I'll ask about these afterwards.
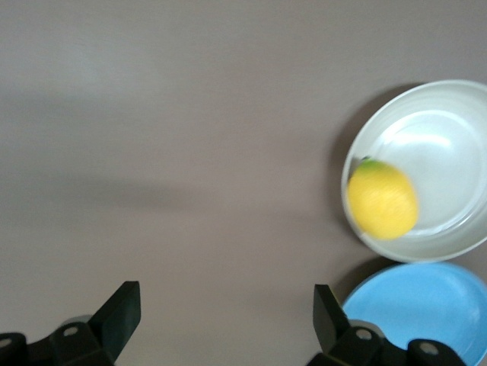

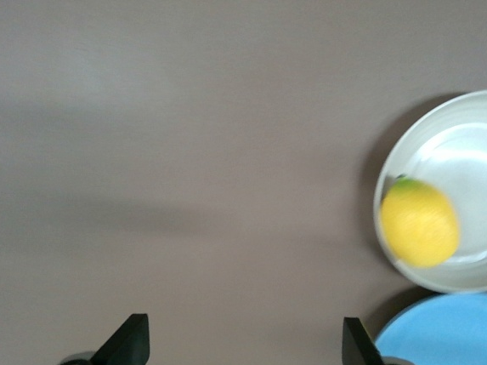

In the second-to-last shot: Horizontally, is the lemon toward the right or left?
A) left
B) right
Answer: B
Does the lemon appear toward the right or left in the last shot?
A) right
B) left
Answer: A
